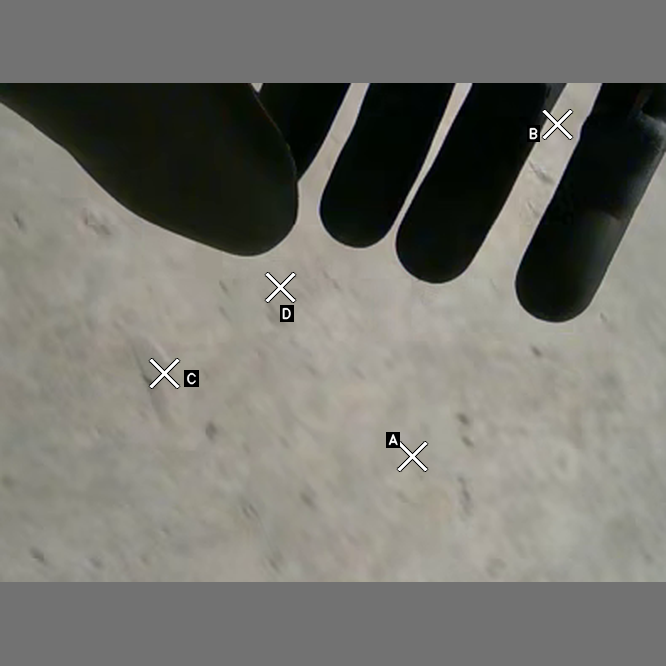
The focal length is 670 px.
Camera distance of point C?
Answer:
About 54 centimeters.
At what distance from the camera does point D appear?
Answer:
About 60 centimeters.
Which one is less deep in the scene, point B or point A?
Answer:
Point A.
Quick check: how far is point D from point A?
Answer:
About 21 centimeters.
